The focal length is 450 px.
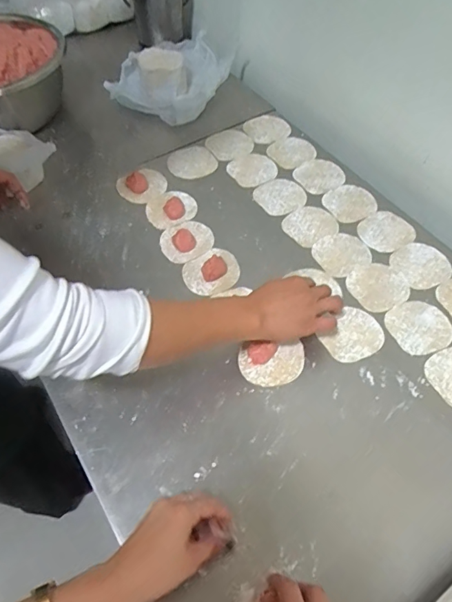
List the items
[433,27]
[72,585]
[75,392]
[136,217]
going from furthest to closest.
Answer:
[433,27], [136,217], [75,392], [72,585]

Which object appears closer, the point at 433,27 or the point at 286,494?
the point at 286,494

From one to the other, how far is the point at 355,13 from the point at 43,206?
28.16 inches

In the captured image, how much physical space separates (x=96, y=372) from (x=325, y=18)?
868 millimetres

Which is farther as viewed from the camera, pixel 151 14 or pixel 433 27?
pixel 151 14

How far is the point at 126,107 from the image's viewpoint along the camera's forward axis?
841 mm

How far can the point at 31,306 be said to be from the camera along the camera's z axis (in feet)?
1.14

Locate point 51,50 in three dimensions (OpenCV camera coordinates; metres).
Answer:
(-0.305, -0.437, 0.785)

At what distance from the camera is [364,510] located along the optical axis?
48.2cm

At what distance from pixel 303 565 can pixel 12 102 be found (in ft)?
2.66

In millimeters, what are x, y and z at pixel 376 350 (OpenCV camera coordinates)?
(199, 65, 596)

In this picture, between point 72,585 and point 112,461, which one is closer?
point 72,585

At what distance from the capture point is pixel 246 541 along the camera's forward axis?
1.528ft

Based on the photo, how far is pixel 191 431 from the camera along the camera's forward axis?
532 millimetres

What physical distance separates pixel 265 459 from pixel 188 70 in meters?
0.78

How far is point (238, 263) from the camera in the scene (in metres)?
0.68

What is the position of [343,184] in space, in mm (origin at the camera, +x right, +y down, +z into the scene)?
(201, -199, 768)

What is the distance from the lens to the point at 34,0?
0.96 meters

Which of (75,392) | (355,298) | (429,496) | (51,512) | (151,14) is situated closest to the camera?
(429,496)

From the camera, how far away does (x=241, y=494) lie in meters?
0.49

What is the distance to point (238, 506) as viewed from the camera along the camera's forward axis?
48.6 cm

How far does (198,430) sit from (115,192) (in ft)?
1.40

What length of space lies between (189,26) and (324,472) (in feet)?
3.21
